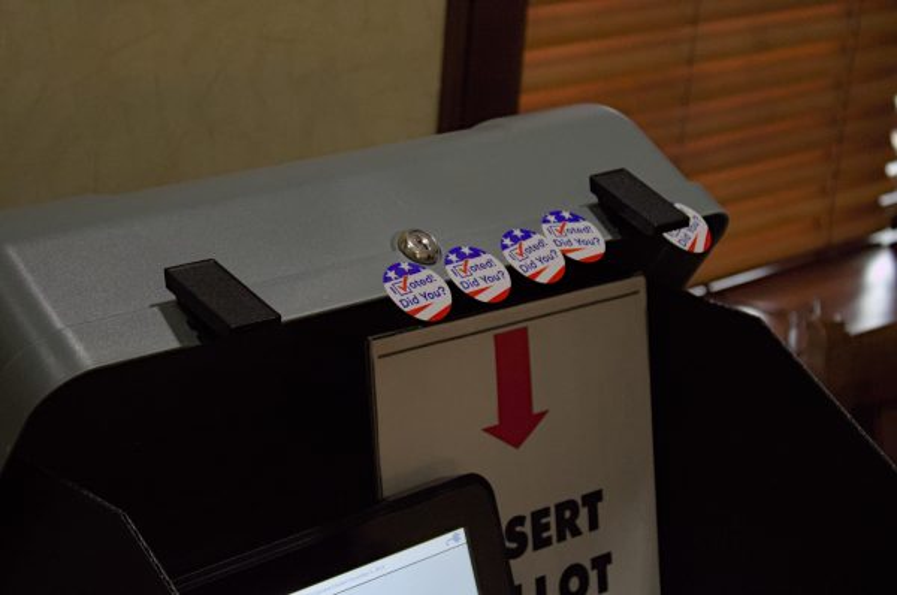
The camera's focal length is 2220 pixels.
**Distance from camera to the american flag sticker at pixel (417, 290): does it exceed 0.9 m? Answer in JSON.**
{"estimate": true}

**When you look at this photo, can you tell me which of the two, the surface at (129, 260) or the surface at (585, 459), is positioned farther away from the camera that took it? Answer in JSON.**
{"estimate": "surface at (585, 459)"}

**The american flag sticker at pixel (417, 290) from the black plastic clip at pixel (219, 299), distance? [m] Answer in JSON.**
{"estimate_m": 0.14}

**The black plastic clip at pixel (219, 299) is less than 3.5 m from camera, true? Answer in JSON.**
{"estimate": true}

